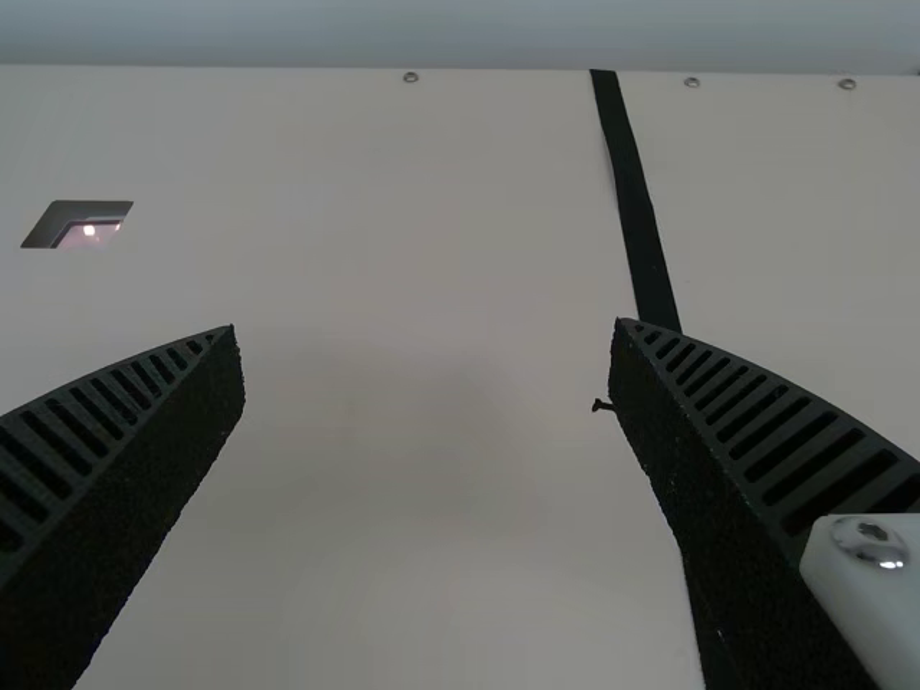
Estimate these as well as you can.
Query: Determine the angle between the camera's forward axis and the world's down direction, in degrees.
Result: 37
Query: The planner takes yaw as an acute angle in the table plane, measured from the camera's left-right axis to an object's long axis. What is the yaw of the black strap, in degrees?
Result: 88
